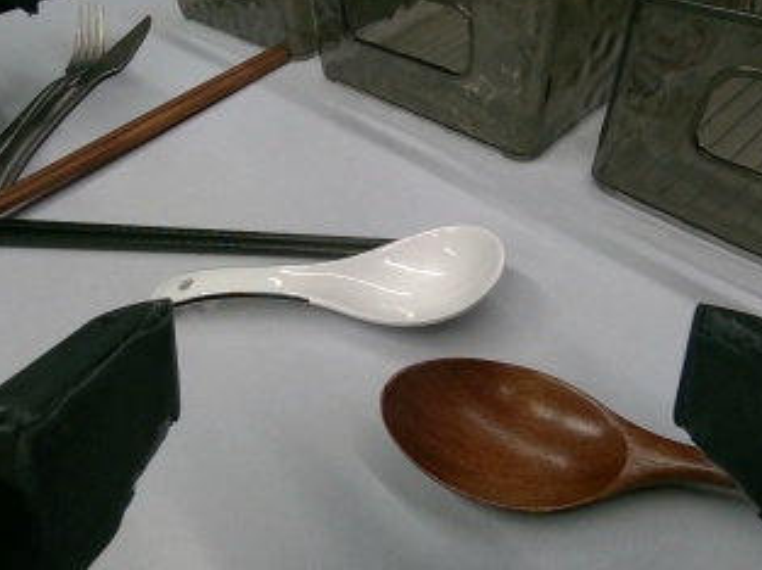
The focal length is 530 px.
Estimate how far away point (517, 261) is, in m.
0.198
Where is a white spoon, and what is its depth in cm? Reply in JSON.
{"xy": [412, 283], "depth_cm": 18.3}
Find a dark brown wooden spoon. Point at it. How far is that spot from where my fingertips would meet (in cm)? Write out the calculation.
Where the fingertips would meet: at (413, 308), depth ≈ 11.2 cm
Dark brown wooden spoon: at (514, 439), depth ≈ 14.2 cm
Ahead = object depth - fingertip depth = 14.2 - 11.2 = 3.0 cm
Right of the fingertips ≈ 3.0 cm
Down from the fingertips ≈ 3.7 cm
Straight-line distance = sqrt(ahead^2 + right^2 + down^2) = sqrt(3.0^2 + 3.0^2 + 3.7^2) = 5.6 cm
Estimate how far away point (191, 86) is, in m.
0.330
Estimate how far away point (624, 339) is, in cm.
17.0
